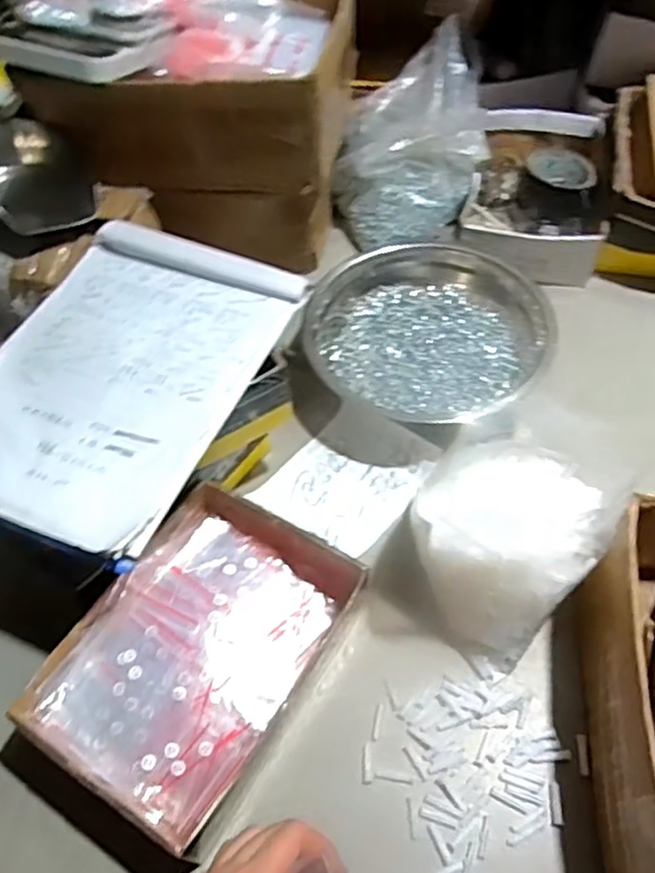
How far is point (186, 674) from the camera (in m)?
0.52
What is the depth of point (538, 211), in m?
0.80
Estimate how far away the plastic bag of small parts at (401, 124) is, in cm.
82.2
